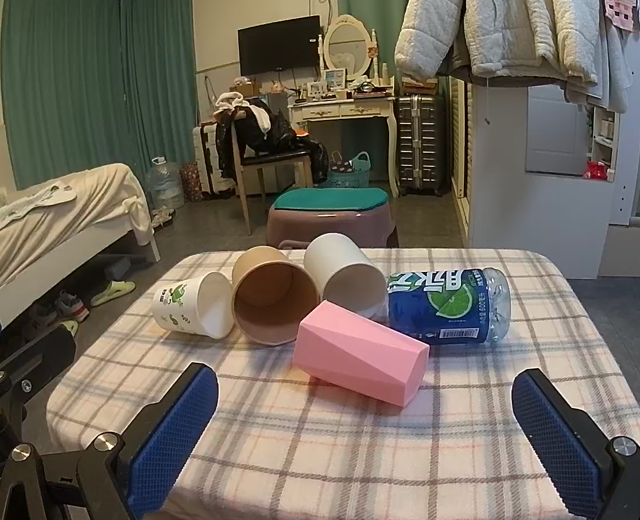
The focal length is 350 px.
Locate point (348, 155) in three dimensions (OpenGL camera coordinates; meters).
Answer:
(0.202, 0.793, -2.612)

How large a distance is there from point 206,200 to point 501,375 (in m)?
3.04

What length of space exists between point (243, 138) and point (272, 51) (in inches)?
49.74

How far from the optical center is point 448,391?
0.27 m

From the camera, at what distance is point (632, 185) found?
99.8 centimetres

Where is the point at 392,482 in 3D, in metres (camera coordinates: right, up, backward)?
(0.044, -0.149, -0.199)

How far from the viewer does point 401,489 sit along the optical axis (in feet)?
0.63

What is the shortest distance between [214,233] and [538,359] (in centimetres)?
214.4

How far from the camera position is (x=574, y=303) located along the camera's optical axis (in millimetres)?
331

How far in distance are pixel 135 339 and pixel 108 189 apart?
145.0 cm

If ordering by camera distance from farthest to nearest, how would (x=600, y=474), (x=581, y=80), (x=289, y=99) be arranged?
(x=289, y=99) → (x=581, y=80) → (x=600, y=474)

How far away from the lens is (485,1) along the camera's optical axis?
726 millimetres

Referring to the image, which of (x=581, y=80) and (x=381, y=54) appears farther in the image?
(x=381, y=54)

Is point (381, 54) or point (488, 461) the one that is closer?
point (488, 461)

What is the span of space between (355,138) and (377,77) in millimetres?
506

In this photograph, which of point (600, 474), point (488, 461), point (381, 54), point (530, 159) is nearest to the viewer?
point (600, 474)

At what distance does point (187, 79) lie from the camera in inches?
116.58

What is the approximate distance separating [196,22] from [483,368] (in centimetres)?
363.2

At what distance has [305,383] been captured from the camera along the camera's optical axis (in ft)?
0.99

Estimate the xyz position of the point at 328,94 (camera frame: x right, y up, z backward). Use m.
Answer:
(0.031, 1.205, -2.387)

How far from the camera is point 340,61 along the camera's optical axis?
2.44m

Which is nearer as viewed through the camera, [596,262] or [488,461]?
[488,461]

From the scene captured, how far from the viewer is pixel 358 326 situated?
0.27 meters
